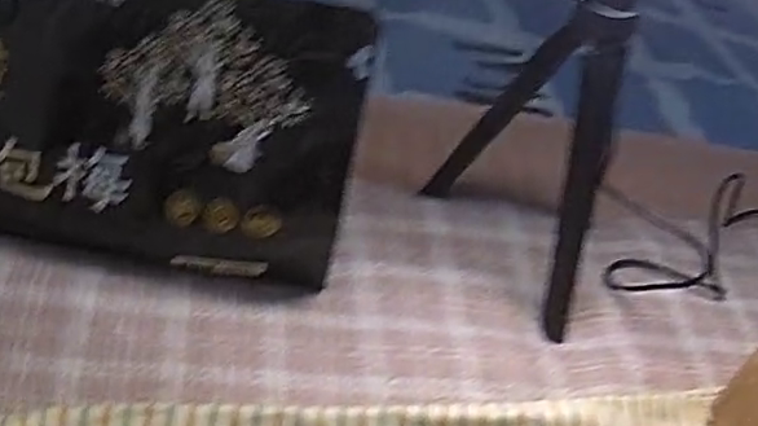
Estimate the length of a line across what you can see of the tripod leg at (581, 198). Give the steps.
True size ≈ 16.3 cm
Opposite edges: (558, 342), (607, 43)
Size in the image = √((607 − 558)² + (342 − 43)²) = 303 px
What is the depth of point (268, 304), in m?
0.392
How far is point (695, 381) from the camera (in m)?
0.443
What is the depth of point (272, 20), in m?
0.324
